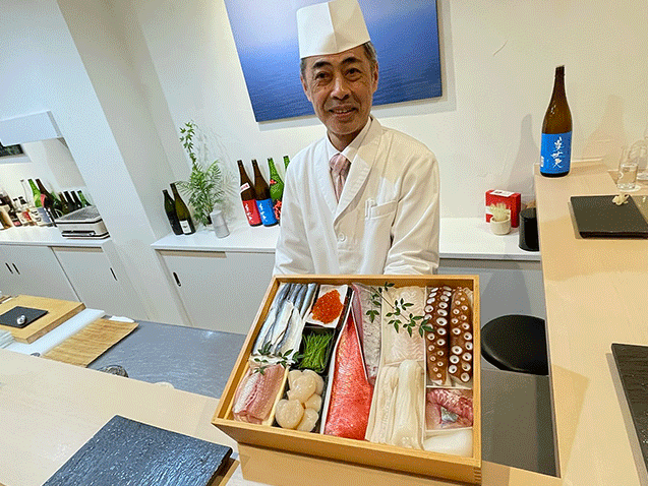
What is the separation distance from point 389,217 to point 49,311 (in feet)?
5.16

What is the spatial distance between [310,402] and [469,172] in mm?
1739

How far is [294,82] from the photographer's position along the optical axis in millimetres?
2120

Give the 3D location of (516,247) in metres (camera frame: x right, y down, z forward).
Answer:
(0.92, 0.02, 1.72)

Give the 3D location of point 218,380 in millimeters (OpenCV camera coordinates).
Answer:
(-359, 474, 1293)

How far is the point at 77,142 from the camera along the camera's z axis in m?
2.53

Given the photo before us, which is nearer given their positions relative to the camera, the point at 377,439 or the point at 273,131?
the point at 377,439

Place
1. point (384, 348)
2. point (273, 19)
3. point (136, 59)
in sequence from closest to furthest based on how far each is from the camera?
point (384, 348)
point (273, 19)
point (136, 59)

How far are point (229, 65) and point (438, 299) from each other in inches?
83.7

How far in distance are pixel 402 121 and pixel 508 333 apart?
124 cm

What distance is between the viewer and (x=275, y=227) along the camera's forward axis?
8.31 ft

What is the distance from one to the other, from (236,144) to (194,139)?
33 centimetres

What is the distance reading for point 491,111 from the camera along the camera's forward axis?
1.82m

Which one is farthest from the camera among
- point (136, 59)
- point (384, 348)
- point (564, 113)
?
point (136, 59)

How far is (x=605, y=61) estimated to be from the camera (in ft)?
5.11

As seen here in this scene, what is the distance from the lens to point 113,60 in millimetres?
2391

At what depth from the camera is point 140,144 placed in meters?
2.56

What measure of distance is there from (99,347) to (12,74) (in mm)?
2107

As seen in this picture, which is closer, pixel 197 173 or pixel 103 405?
pixel 103 405

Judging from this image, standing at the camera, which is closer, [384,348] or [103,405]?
[384,348]

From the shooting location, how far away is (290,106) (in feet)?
7.23

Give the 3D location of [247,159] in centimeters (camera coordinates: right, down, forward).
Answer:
(-50, -56, 253)

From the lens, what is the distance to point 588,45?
1556 mm
